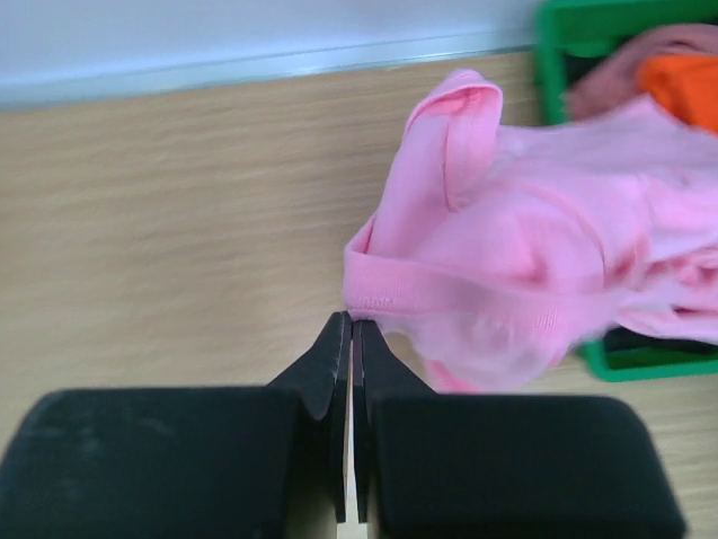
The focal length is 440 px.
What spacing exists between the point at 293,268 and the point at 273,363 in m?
0.099

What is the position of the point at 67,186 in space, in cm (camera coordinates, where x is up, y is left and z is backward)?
(9.1, 32.0, -47.9)

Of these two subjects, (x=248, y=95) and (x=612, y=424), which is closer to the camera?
(x=612, y=424)

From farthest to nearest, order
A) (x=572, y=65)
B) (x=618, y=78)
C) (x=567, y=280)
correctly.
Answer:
1. (x=572, y=65)
2. (x=618, y=78)
3. (x=567, y=280)

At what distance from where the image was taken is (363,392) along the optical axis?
8.0 centimetres

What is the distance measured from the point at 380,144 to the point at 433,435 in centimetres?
47.1

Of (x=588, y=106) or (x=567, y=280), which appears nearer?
(x=567, y=280)

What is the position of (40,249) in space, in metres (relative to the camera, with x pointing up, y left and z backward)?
(0.021, 0.342, -0.470)

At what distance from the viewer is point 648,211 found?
6.73 inches

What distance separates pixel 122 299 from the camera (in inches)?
18.16

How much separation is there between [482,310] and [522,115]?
404 millimetres

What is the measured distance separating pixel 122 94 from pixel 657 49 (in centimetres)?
56.3

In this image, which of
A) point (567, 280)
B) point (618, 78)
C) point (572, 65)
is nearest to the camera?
point (567, 280)

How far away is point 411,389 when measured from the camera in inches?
3.21

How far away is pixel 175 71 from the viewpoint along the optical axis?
49.5cm

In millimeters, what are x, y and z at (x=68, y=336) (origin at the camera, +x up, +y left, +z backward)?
(-70, 304, -457)

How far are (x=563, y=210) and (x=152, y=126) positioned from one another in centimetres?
46.5

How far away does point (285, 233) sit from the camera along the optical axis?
468mm

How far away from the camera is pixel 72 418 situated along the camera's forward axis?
0.108ft

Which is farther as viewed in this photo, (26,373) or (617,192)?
(26,373)

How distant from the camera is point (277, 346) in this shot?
0.454m

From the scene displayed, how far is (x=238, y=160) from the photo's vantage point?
1.575ft

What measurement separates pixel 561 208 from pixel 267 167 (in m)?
0.371
